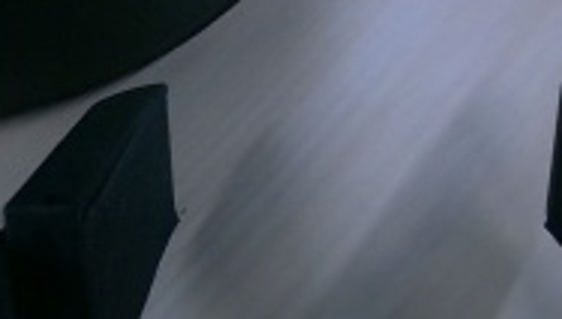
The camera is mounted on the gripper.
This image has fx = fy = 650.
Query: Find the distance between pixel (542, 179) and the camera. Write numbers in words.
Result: Twelve centimetres
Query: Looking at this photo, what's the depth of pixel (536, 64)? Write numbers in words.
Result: Thirteen centimetres
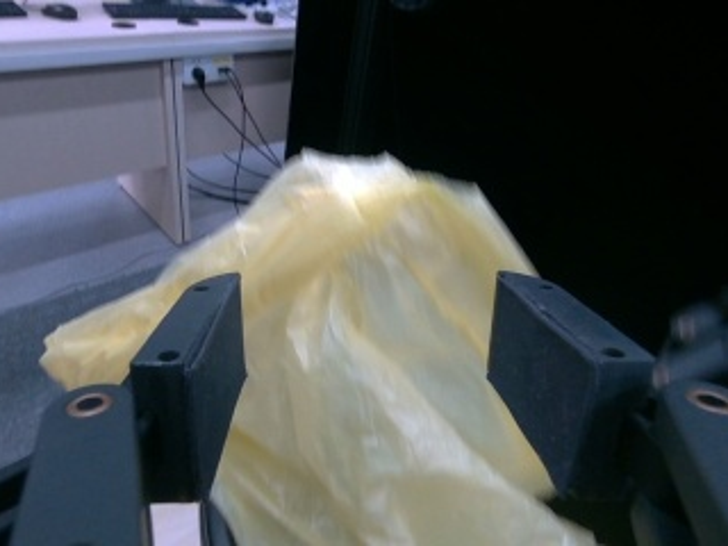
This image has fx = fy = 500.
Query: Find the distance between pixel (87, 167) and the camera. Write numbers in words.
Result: One hundred forty-two centimetres
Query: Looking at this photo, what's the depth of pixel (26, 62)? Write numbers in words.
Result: One hundred seventeen centimetres
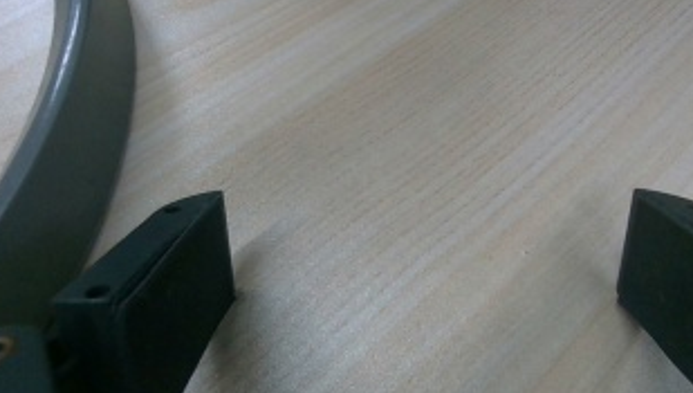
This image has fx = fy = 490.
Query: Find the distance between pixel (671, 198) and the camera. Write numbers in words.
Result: Eight centimetres
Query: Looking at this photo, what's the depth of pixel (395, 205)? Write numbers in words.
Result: Eleven centimetres
